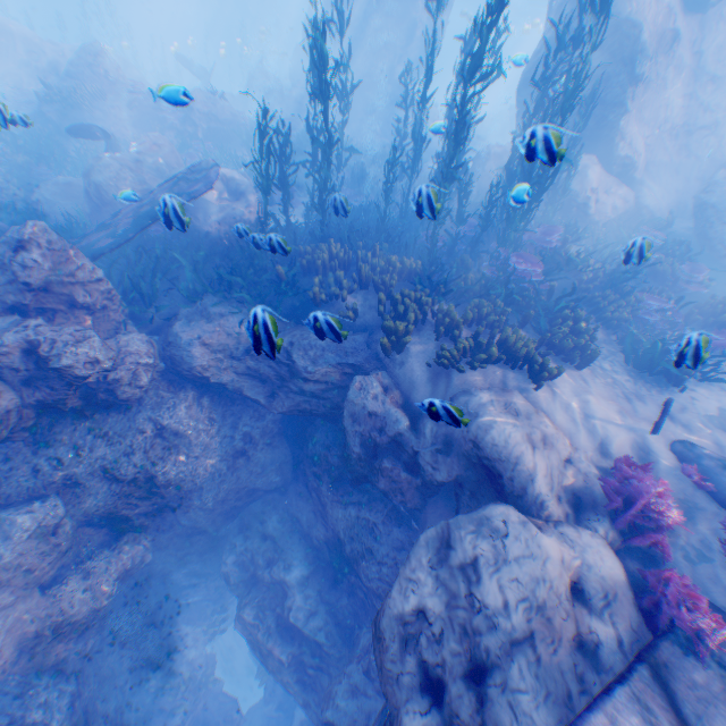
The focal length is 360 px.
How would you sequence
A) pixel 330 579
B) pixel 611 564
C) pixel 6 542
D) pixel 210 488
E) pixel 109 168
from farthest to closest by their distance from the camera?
1. pixel 109 168
2. pixel 330 579
3. pixel 210 488
4. pixel 6 542
5. pixel 611 564

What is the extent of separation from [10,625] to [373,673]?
6.57 m

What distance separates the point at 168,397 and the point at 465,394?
6.64m

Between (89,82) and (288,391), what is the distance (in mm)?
21991

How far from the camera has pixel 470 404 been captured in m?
7.09

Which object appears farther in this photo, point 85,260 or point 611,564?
point 85,260

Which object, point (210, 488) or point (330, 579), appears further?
point (330, 579)

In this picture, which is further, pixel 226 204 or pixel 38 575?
pixel 226 204

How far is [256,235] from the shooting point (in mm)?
7371

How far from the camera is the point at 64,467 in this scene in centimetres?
722

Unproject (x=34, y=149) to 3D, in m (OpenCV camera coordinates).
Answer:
(-15.49, -10.09, 17.12)

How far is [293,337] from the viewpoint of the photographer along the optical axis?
8523 mm

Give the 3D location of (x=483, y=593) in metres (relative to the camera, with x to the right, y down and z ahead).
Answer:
(1.65, 3.15, 4.95)

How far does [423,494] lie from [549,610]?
10.6 feet

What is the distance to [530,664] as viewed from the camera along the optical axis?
438 centimetres

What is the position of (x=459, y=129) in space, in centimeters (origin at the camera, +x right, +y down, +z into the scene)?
(233, -560, 872)

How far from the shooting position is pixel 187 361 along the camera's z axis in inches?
321

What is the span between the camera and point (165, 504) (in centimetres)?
890

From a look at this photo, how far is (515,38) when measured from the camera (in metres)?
71.2

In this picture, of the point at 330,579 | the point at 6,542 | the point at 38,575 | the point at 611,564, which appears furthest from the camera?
the point at 330,579

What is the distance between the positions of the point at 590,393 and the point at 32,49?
3522 centimetres

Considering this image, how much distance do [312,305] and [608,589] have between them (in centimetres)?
779

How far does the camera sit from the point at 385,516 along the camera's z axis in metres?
8.12
